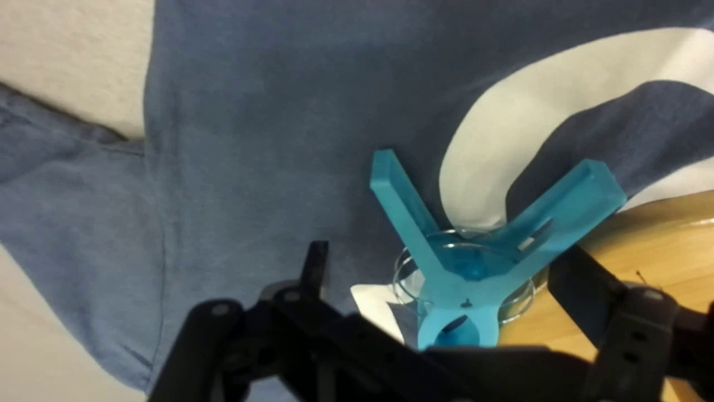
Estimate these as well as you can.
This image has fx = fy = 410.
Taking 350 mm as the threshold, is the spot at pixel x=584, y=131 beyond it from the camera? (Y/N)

N.

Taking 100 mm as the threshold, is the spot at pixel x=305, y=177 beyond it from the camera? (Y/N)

Y.

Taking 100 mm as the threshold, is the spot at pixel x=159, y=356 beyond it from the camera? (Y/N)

Y.

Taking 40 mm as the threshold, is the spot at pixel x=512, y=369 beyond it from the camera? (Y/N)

Y.

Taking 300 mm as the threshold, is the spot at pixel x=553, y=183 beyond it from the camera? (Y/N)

N.

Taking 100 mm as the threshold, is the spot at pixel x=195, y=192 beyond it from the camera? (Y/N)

Y.

